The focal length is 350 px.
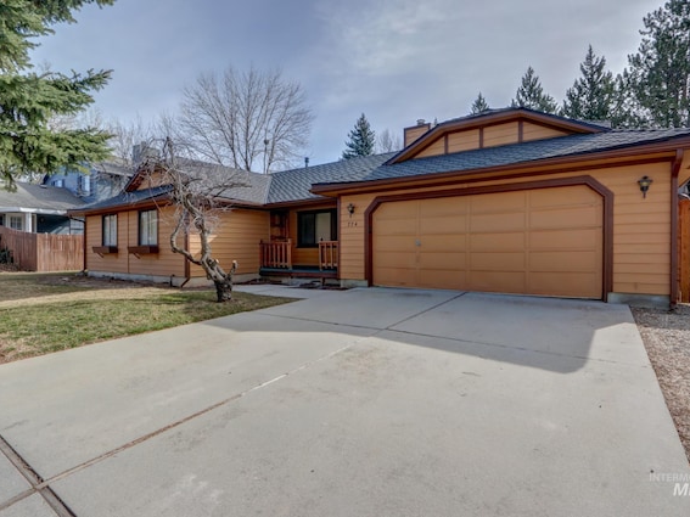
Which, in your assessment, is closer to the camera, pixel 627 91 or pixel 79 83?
pixel 79 83

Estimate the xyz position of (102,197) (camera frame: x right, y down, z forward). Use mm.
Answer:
(-14401, -3614, 21082)

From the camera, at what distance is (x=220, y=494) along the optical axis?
1.69m

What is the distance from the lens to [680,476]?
68.9 inches

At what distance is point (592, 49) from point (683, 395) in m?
26.0

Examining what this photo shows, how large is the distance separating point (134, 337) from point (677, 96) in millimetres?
23967

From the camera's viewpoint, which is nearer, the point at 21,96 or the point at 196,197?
the point at 21,96

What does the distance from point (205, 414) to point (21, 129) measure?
5.72m

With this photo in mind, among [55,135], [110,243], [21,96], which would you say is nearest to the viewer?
[21,96]

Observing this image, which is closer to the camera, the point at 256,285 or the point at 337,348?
the point at 337,348

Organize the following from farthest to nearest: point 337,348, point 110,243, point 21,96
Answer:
point 110,243 > point 21,96 > point 337,348

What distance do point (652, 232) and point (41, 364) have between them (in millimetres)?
8862

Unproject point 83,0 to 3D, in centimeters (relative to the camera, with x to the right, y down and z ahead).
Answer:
(-517, -510, 702)

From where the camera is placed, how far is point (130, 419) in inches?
97.5

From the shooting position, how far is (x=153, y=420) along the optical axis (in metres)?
2.45

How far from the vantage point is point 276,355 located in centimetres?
375

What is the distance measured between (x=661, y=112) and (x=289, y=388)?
22566 millimetres

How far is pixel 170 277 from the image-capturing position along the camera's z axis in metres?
10.6

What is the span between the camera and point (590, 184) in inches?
255

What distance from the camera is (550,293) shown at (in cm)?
690

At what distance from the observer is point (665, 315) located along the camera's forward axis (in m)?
5.44

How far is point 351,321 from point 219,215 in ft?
22.7

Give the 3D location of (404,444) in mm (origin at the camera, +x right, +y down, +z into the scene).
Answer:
(352, 1099, 2075)
